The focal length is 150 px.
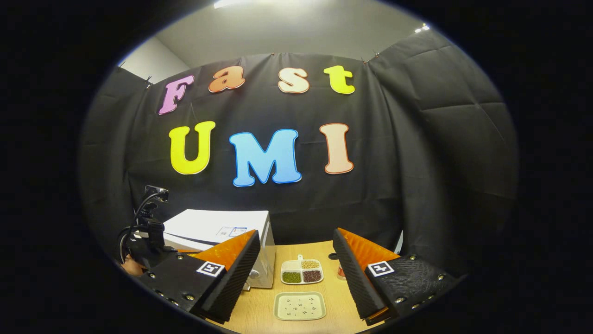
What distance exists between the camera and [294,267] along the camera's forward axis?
460mm

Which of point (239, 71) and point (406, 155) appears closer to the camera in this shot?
point (406, 155)

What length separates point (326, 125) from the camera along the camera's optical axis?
723 mm

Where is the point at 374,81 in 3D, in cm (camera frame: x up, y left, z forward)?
(65.1, -50.6, 70.1)

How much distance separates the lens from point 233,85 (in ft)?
2.204

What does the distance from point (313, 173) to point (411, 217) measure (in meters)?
0.557

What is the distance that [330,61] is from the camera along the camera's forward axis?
74.0 cm

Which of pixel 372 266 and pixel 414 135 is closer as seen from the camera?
pixel 372 266

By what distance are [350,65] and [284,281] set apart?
4.626ft

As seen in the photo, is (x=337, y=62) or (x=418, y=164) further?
(x=337, y=62)

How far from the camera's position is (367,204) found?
0.733 meters

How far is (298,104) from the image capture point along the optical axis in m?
0.713

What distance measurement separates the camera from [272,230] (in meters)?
0.702

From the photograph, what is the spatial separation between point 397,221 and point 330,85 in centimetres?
100.7

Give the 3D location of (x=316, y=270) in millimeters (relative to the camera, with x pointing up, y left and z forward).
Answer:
(-432, -74, 434)

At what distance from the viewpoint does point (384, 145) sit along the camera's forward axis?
68.5cm

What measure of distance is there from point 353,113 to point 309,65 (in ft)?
1.554
